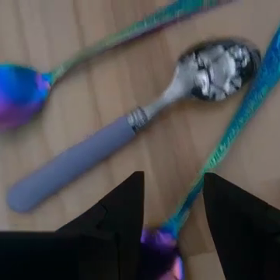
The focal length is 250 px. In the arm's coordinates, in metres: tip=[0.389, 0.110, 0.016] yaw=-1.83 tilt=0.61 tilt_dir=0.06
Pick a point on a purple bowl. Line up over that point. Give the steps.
Purple bowl: pixel (158, 257)
Spot straight below the gripper: (184, 188)
Error right in the picture ≈ -0.014 m
Error up in the picture ≈ -0.034 m
Picture right, in the arm's axes = (cos(yaw), sin(yaw)) = (cos(-1.83), sin(-1.83)) = (-0.256, -0.967)
Picture up, in the arm's axes = (-sin(yaw), cos(yaw)) = (0.967, -0.256)
Move = error right · picture right + error up · picture up = -0.014 · (-0.256, -0.967) + (-0.034) · (0.967, -0.256) = (-0.029, 0.022) m
New position = tip + move = (0.389, 0.110) + (-0.029, 0.022) = (0.360, 0.132) m
Length of the move = √((-0.029)² + 0.022²) = 0.036 m
Already lined up (within 0.02 m)? 0.036 ≥ 0.02, so no
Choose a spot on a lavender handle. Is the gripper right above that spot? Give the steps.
Lavender handle: pixel (85, 152)
Spot straight below the gripper: (184, 188)
Error right in the picture ≈ -0.053 m
Error up in the picture ≈ 0.019 m
Picture right, in the arm's axes = (cos(yaw), sin(yaw)) = (cos(-1.83), sin(-1.83)) = (-0.256, -0.967)
Picture up, in the arm's axes = (-sin(yaw), cos(yaw)) = (0.967, -0.256)
Move = error right · picture right + error up · picture up = -0.053 · (-0.256, -0.967) + 0.019 · (0.967, -0.256) = (0.032, 0.046) m
New position = tip + move = (0.389, 0.110) + (0.032, 0.046) = (0.421, 0.156) m
Length of the move = √(0.032² + 0.046²) = 0.056 m
Lined up (within 0.02 m)? 0.056 ≥ 0.02, so no
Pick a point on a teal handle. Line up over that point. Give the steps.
Teal handle: pixel (264, 78)
Spot straight below the gripper: (184, 188)
Error right in the picture ≈ 0.044 m
Error up in the picture ≈ 0.057 m
Picture right, in the arm's axes = (cos(yaw), sin(yaw)) = (cos(-1.83), sin(-1.83)) = (-0.256, -0.967)
Picture up, in the arm's axes = (-sin(yaw), cos(yaw)) = (0.967, -0.256)
Move = error right · picture right + error up · picture up = 0.044 · (-0.256, -0.967) + 0.057 · (0.967, -0.256) = (0.044, -0.057) m
New position = tip + move = (0.389, 0.110) + (0.044, -0.057) = (0.433, 0.053) m
Length of the move = √(0.044² + (-0.057)²) = 0.072 m
Already lined up (within 0.02 m)? 0.072 ≥ 0.02, so no
